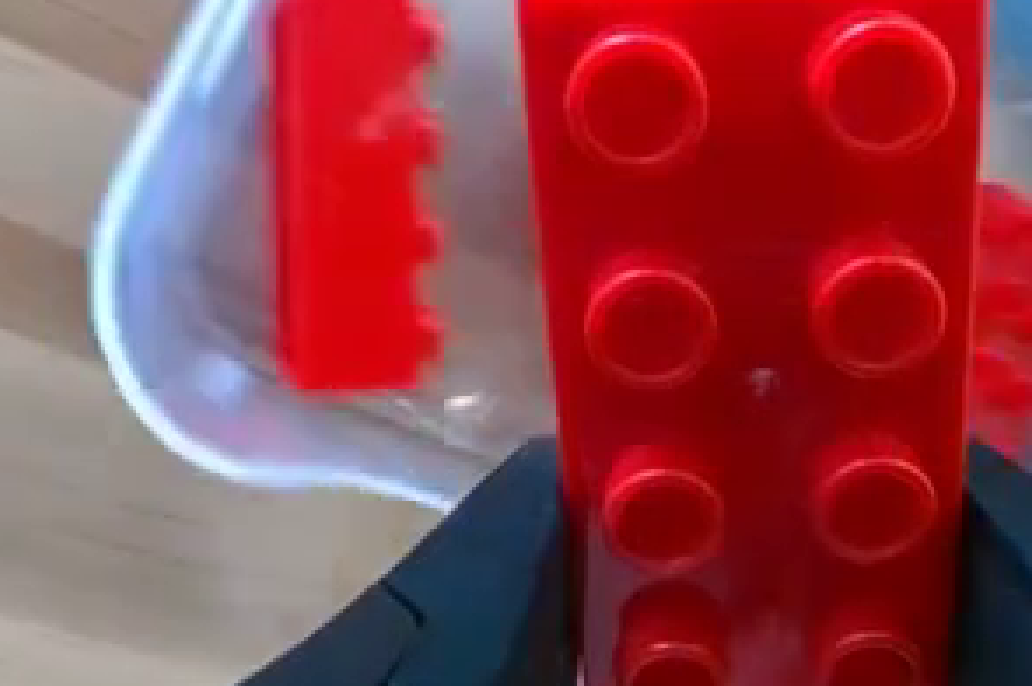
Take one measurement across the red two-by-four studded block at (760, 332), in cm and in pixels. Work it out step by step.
Real size ≈ 2.9 cm
Opposite edges: (552, 343), (971, 322)
Size in pixels = √((971 - 552)² + (343 - 322)²) = 420 px
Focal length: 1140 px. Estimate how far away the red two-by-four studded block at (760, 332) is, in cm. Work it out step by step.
Distance from the camera = focal length × real size / size in pixels = 1140 × 2.9 / 420 = 7.9 cm
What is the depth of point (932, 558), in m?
0.088
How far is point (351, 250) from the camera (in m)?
0.176
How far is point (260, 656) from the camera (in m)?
0.206
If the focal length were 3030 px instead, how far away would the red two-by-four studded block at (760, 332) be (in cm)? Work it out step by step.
Distance from the camera = focal length × real size / size in pixels = 3030 × 2.9 / 420 = 20.9 cm
